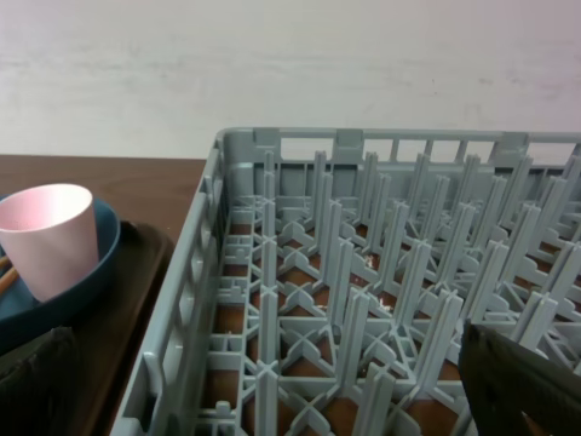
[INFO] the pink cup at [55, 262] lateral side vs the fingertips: left
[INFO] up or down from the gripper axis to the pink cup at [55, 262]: down
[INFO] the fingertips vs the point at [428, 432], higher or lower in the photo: higher
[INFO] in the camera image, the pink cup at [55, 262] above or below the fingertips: above
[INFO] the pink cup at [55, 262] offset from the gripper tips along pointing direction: 19 centimeters
